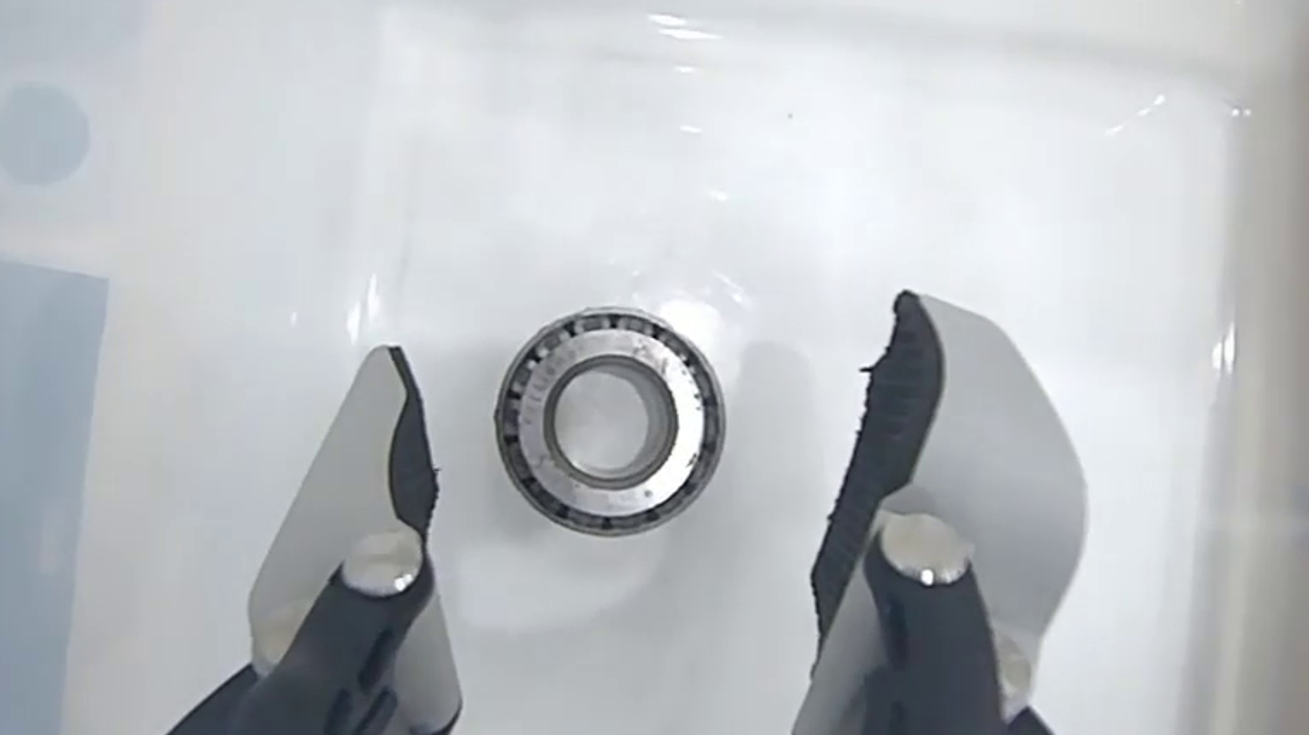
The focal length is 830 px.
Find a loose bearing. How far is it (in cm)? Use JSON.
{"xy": [613, 420], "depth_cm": 14.8}
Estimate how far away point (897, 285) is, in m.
0.156
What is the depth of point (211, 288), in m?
0.147
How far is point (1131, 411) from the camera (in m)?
0.156
